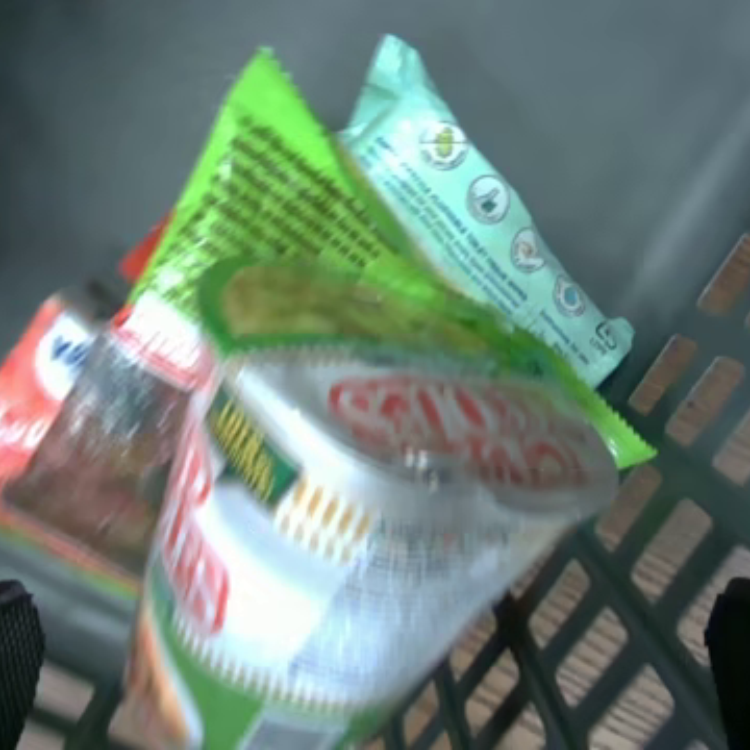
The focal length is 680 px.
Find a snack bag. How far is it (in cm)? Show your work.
Location: (457, 207)
Edges: (365, 83), (598, 382)
Span in pixels = √((598 − 365)² + (382 − 83)²) = 379 px
Actual span ≈ 10.9 cm
Depth = focal length × actual span / span in pixels = 680 × 10.9 / 379 = 19.6 cm
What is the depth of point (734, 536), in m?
0.154
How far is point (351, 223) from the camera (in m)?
0.178
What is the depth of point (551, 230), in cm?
21.9
